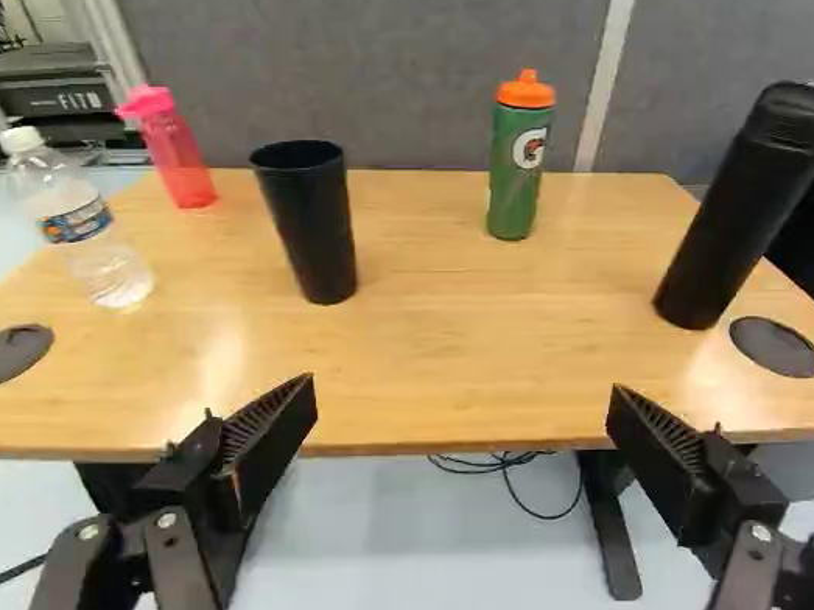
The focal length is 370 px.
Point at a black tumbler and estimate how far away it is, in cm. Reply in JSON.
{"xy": [299, 173], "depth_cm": 32.6}
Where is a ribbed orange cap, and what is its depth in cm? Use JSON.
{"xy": [520, 94], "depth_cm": 44.6}
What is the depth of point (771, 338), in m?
0.421
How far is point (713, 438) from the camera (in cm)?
12.9
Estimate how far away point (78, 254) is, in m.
0.343
